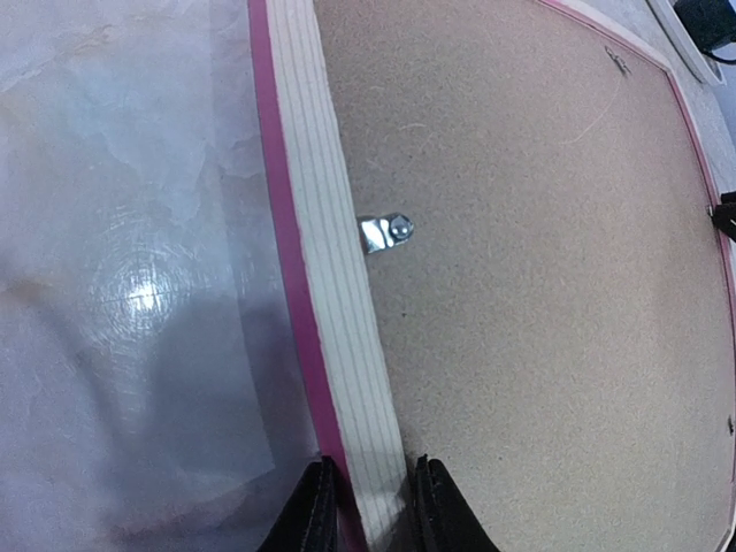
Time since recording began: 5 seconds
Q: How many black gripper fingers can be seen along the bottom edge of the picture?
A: Two
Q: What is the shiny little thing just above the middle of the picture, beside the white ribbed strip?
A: A small metal clip
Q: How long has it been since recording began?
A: 5 seconds
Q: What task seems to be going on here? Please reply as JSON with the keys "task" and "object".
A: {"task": "gripping or handling the edge of a framed panel", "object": "flat panel with a pink and white border"}
Q: What depth would a depth sensor at the camera report for the backing board @ x=542, y=300, in mm? Format: JSON
A: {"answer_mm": 135}
Q: Next, the distance between the counter @ x=127, y=230 and the backing board @ x=542, y=300. Report lengths in mm. Format: JSON
A: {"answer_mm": 131}
